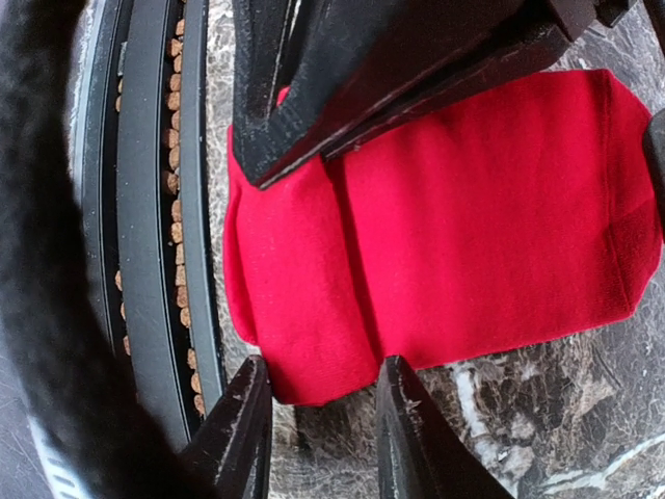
[request] What's the horizontal direction, as seen in this image, that the red fabric near [490, 228] should be moved to line up with the gripper?
[reply] left
[request] Is the black edge rail near [206, 335] left or right of the fingertips from this viewpoint?
[reply] left
[request] To be placed on the black edge rail near [206, 335], does the red fabric near [490, 228] have to go down or up in the frame?
[reply] down
